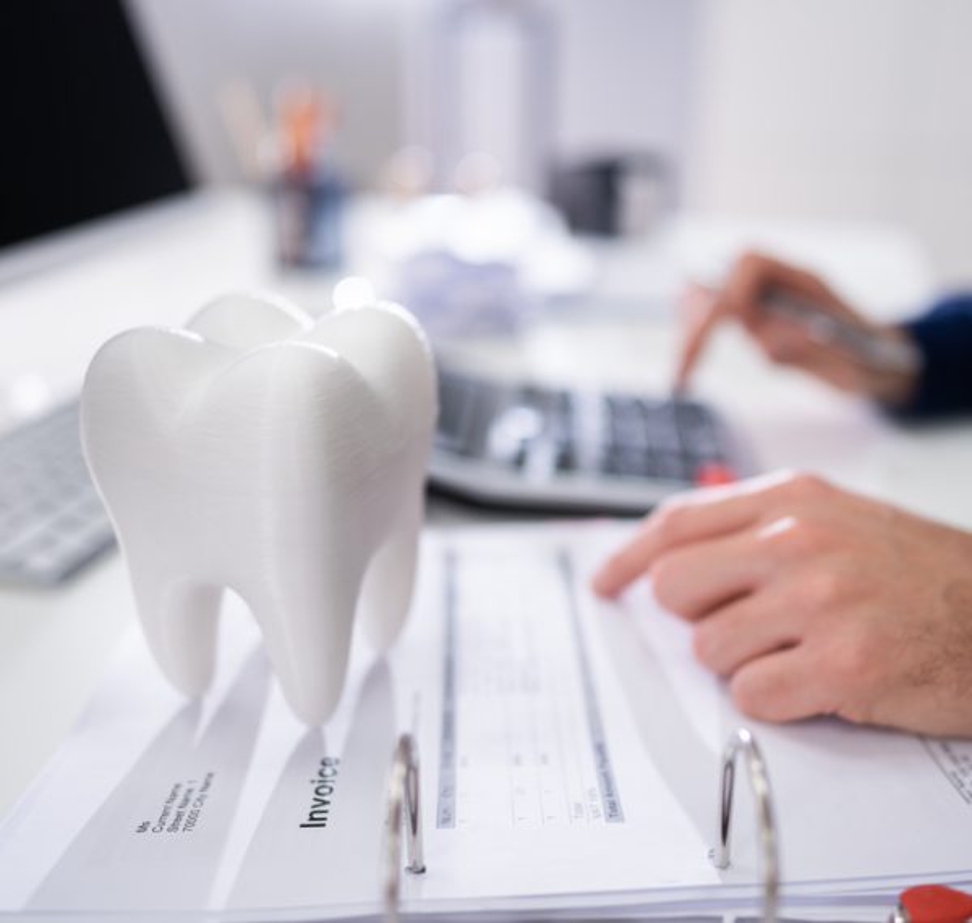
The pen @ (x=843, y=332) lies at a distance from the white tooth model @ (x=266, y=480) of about 45.0 centimetres.
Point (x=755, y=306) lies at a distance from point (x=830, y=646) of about 35.8 centimetres.
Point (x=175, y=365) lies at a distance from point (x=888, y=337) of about 48.8 centimetres.
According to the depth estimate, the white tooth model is 49.6 centimetres from the camera.
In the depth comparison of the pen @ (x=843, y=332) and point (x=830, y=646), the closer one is point (x=830, y=646).
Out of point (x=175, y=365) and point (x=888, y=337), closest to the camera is point (x=175, y=365).
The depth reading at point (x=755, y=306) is 86.9 centimetres.
